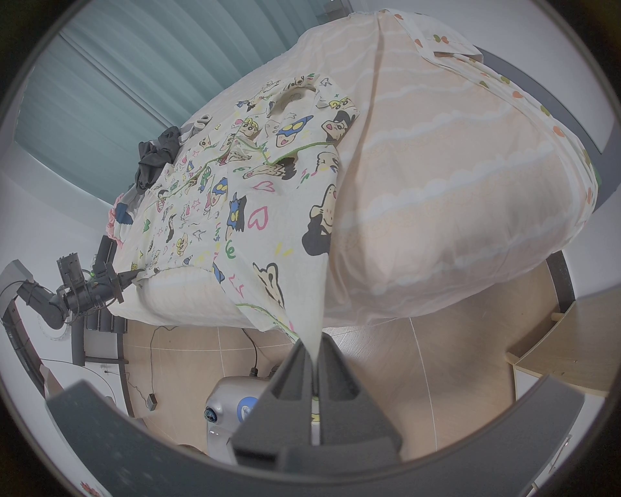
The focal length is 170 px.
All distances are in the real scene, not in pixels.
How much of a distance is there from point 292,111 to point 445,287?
1.039ft

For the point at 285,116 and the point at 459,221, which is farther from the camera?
the point at 285,116

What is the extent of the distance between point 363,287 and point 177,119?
197.6cm

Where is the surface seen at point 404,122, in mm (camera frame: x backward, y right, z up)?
(-150, 109, 147)

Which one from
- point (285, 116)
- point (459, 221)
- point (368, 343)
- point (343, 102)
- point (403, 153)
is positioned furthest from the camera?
point (368, 343)

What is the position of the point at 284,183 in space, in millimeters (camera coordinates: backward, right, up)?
(-142, -22, 57)

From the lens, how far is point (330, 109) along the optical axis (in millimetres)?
173

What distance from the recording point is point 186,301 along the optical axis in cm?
22.5

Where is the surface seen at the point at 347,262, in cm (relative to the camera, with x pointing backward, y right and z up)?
(-14.2, 3.3, -1.2)

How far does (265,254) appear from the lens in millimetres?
107

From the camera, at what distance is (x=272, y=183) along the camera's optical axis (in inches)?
5.54

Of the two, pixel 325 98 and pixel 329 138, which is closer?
pixel 329 138

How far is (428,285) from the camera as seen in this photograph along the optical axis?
135 millimetres

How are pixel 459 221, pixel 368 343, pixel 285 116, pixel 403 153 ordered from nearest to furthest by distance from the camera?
1. pixel 459 221
2. pixel 403 153
3. pixel 285 116
4. pixel 368 343

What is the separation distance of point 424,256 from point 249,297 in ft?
0.489

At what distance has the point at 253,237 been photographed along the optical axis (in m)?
0.118

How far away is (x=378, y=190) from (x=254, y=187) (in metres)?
0.111

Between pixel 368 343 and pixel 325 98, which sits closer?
pixel 325 98

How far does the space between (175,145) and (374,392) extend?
124.0cm

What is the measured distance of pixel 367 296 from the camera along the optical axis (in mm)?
154

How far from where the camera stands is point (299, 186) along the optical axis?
0.406 feet

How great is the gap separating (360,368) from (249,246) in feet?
1.776

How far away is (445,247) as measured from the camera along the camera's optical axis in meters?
0.114
